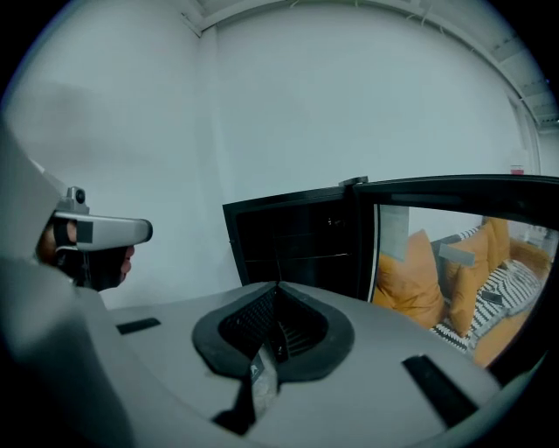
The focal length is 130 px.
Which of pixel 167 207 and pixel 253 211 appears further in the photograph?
pixel 167 207

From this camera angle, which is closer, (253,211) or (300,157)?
(253,211)

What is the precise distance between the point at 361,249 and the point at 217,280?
0.787m

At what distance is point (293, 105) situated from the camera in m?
0.564

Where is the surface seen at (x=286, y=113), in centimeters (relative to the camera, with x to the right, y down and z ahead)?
(3.0, -55.8, 58.0)

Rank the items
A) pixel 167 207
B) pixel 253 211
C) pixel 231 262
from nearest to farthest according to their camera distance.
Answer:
1. pixel 253 211
2. pixel 167 207
3. pixel 231 262

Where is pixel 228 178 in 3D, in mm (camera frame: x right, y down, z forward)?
(-290, -233, 690)

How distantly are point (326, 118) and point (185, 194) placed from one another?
0.818m

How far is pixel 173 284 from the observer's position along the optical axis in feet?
1.473

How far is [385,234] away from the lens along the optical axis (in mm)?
232

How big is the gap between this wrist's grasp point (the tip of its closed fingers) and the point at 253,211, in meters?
0.262

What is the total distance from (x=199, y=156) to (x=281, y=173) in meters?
0.494

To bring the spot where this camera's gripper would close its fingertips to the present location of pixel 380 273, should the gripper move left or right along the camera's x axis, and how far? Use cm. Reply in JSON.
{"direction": "right", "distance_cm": 24.5}

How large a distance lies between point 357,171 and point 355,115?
0.303 m

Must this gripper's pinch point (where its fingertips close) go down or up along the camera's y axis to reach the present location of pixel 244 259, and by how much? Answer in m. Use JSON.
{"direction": "down", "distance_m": 0.067}

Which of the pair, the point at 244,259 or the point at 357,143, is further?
the point at 357,143

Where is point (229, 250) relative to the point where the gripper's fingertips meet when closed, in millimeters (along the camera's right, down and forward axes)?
(-289, 126, 618)

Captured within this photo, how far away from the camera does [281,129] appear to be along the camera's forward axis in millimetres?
602

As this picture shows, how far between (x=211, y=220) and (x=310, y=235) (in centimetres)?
58.9

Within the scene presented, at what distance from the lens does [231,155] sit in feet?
2.187

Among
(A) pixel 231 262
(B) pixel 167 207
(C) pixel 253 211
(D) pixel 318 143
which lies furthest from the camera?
(A) pixel 231 262

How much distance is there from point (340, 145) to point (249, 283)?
719 millimetres

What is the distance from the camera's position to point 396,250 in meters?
0.206

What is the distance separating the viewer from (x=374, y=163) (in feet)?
1.820

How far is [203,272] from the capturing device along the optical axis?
0.632 meters

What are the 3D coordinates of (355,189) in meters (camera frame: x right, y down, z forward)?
(0.164, -0.066, 0.259)

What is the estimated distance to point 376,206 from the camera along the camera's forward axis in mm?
235
